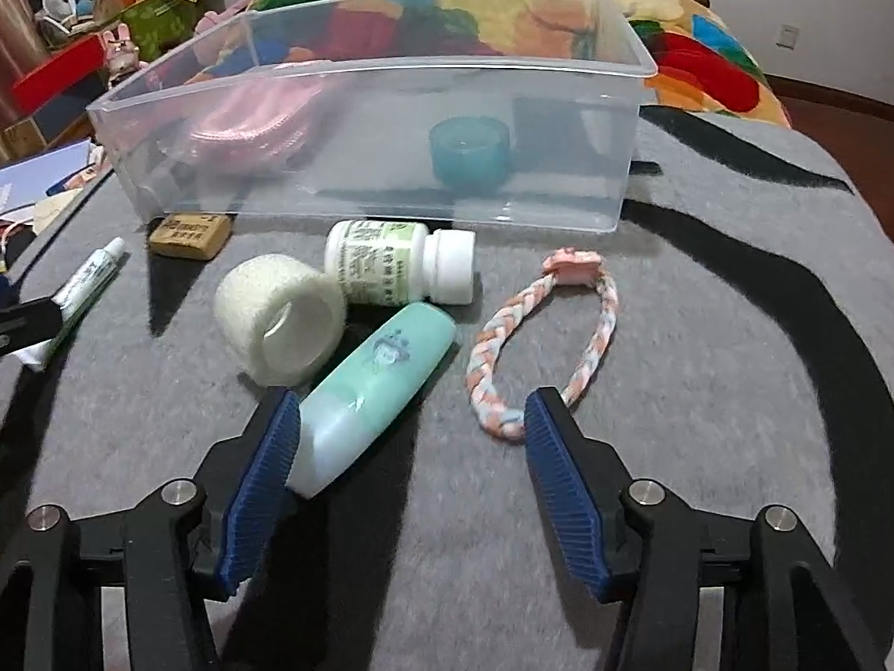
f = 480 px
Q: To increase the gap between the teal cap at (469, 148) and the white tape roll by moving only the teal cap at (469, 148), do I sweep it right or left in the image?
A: Right
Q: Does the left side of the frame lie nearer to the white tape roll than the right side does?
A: Yes
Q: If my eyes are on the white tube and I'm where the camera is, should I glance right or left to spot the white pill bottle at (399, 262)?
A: Right
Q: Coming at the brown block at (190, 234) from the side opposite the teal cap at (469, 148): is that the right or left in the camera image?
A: Left
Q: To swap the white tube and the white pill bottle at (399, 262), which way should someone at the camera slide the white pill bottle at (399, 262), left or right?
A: Left
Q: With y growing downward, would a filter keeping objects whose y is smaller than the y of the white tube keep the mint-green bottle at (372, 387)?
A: No
